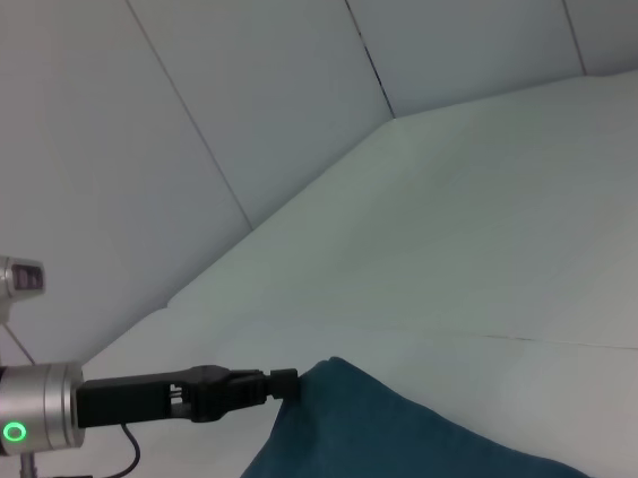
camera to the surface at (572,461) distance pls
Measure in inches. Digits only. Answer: 15.7
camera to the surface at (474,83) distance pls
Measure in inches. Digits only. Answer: 44.3
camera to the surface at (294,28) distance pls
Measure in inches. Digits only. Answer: 45.3
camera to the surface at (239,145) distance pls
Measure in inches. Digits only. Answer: 43.2
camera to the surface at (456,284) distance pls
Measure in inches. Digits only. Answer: 25.3
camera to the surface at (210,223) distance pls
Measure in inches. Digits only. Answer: 42.0
